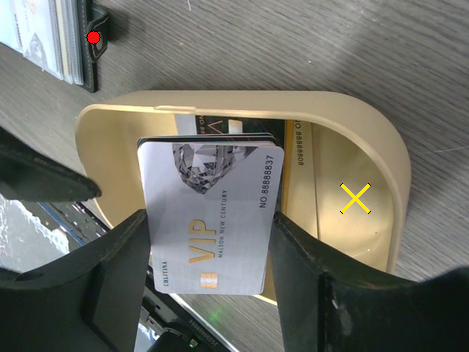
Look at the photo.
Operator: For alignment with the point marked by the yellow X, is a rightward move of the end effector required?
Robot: Yes
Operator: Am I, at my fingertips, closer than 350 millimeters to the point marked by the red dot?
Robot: Yes
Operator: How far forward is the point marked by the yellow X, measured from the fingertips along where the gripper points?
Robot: 10 millimeters
